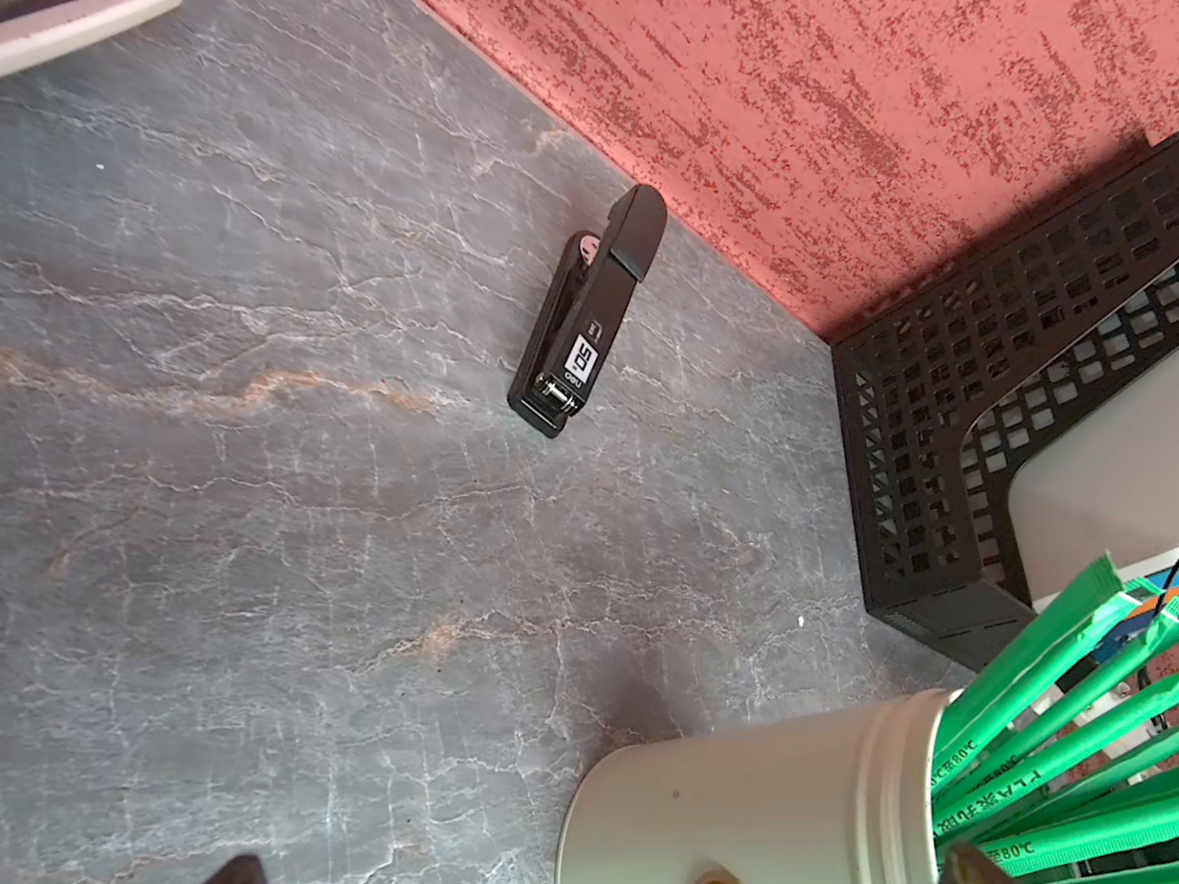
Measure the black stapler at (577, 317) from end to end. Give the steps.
Physical size ≈ 14.4 cm
Edge pixels: (529, 422), (640, 185)
Size in pixels = sqrt((640 - 529)^2 + (422 - 185)^2) = 262 px
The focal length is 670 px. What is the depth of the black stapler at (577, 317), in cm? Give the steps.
Distance from the camera = focal length * physical size / size in pixels = 670 * 14.4 / 262 = 36.8 cm
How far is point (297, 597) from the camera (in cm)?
24.0
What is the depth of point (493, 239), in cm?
37.2
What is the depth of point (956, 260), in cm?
58.5
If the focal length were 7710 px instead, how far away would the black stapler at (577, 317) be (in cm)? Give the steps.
Distance from the camera = focal length * physical size / size in pixels = 7710 * 14.4 / 262 = 423.8 cm
